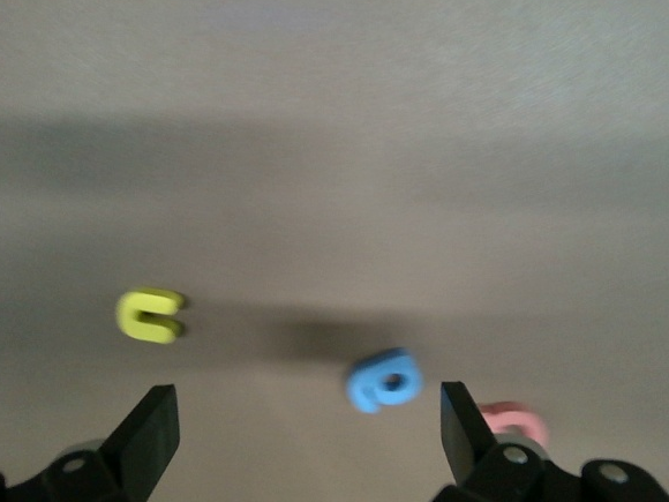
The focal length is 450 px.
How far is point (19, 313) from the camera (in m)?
0.21
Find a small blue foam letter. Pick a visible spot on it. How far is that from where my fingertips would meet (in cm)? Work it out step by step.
Where the fingertips would meet: at (309, 389), depth: about 16.4 cm
Small blue foam letter: at (386, 380), depth: about 21.5 cm
Ahead = object depth - fingertip depth = 21.5 - 16.4 = 5.1 cm
Right of the fingertips: about 3.4 cm
Down from the fingertips: about 1.4 cm
Total distance = sqrt(ahead^2 + right^2 + down^2) = sqrt(5.1^2 + 3.4^2 + 1.4^2) = 6.3 cm
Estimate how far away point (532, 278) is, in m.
0.20
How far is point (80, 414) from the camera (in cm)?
22.3
